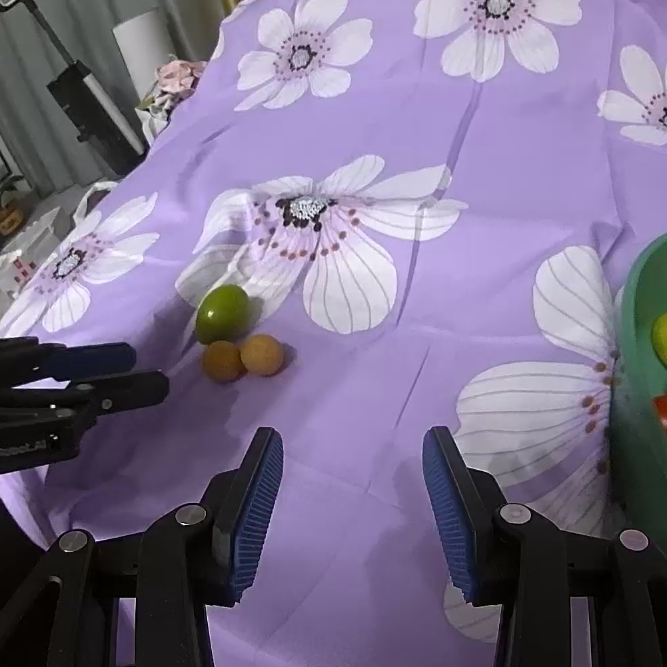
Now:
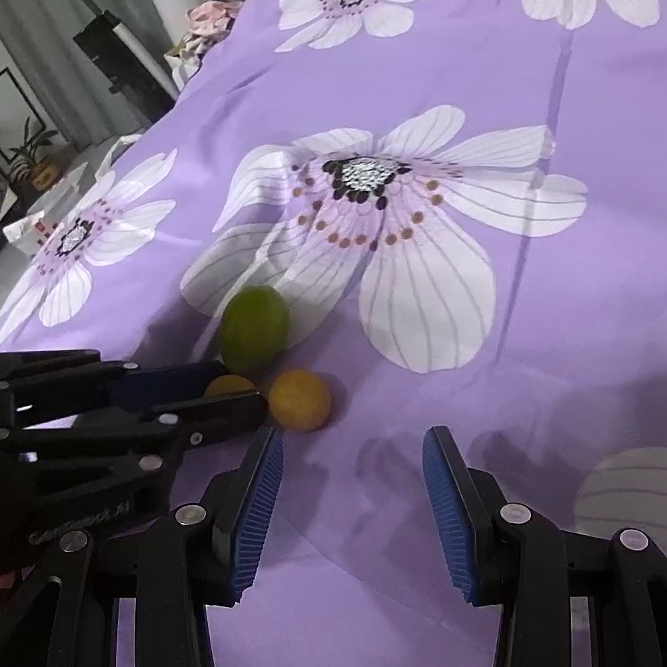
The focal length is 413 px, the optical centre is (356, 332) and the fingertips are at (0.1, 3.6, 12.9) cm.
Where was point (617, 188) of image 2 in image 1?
[499, 203]
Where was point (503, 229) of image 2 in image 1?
[400, 237]
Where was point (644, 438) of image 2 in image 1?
[505, 358]
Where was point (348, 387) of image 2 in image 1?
[296, 347]
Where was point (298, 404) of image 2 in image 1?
[260, 353]
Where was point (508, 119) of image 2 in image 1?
[416, 162]
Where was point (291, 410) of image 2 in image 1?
[255, 357]
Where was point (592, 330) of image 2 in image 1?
[465, 296]
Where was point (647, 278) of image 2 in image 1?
[507, 258]
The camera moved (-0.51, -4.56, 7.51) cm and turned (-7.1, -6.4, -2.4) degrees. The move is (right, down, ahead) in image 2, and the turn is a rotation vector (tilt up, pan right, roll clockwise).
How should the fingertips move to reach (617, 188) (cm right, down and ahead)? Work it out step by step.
Match in image 1: (499, 203)
Lens distortion: too large to triangulate
Depth ≈ 18.6 cm
Right of the camera ≈ 14.5 cm
Down from the camera ≈ -8.0 cm
From the fingertips = (right, down, depth) - fingertips = (14.5, -8.0, 18.6) - (0.1, 3.6, 12.9) = (14.4, -11.6, 5.7) cm
Between the fingers? no
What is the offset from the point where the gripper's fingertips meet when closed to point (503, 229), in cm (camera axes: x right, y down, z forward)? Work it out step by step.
Match in image 1: (400, 237)
Lens distortion: too large to triangulate
Depth ≈ 17.5 cm
Right of the camera ≈ 6.7 cm
Down from the camera ≈ -4.7 cm
From the fingertips = (right, down, depth) - fingertips = (6.7, -4.7, 17.5) - (0.1, 3.6, 12.9) = (6.6, -8.3, 4.6) cm
Between the fingers? no
